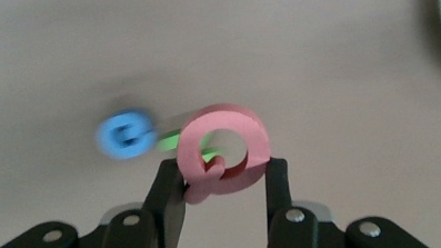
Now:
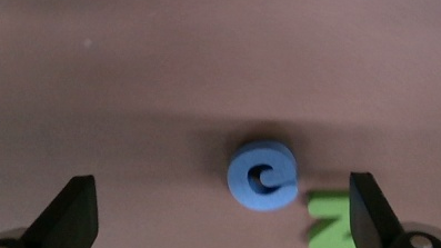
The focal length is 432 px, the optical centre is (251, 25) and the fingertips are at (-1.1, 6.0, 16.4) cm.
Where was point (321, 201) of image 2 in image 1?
[171, 138]
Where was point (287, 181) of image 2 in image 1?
[142, 131]
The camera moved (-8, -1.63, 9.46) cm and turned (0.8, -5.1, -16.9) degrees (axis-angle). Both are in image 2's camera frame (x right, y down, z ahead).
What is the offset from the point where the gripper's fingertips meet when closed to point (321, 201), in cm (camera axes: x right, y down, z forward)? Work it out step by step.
Match in image 1: (171, 138)
Lens distortion: small
Corrected for the turn = (171, 138) rotated by (-0.8, 5.1, 16.9) degrees = (180, 120)
Disparity in x = 180 - 321 = -141 px
Pixels from centre = 180 - 251 = -71 px
Depth = (focal length * move right - pixels from centre * move ahead) / disparity = (432 * (-8) - (-71) * 9.46) / (-141) = (-3456 - (-671.66)) / (-141) = -2784.34 / (-141) = 19.7 cm
Right of the camera = (x - centre x) * depth / focal length = (321 - 251) * 19.7 / 432 = 3.2 cm
Down from the camera = (y - centre y) * depth / focal length = (201 - 25) * 19.7 / 432 = 8.0 cm
From the fingertips = (right, down, depth) - fingertips = (3.2, 8.0, 19.7) - (-1.1, 6.0, 16.4) = (4.3, 2.0, 3.3) cm
Is that point where the fingertips would close? no
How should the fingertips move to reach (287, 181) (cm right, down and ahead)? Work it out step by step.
Match in image 1: (142, 131)
Lens distortion: small
Corrected for the turn = (142, 131) rotated by (-0.8, 5.1, 16.9) degrees = (155, 105)
Disparity in x = 155 - 287 = -132 px
Pixels from centre = 155 - 251 = -96 px
Depth = (focal length * move right - pixels from centre * move ahead) / disparity = (432 * (-8) - (-96) * 9.46) / (-132) = (-3456 - (-908.16)) / (-132) = -2547.84 / (-132) = 19.3 cm
Right of the camera = (x - centre x) * depth / focal length = (287 - 251) * 19.3 / 432 = 1.6 cm
Down from the camera = (y - centre y) * depth / focal length = (181 - 25) * 19.3 / 432 = 7.0 cm
From the fingertips = (right, down, depth) - fingertips = (1.6, 7.0, 19.3) - (-1.1, 6.0, 16.4) = (2.7, 1.0, 2.9) cm
Is that point where the fingertips would close? no
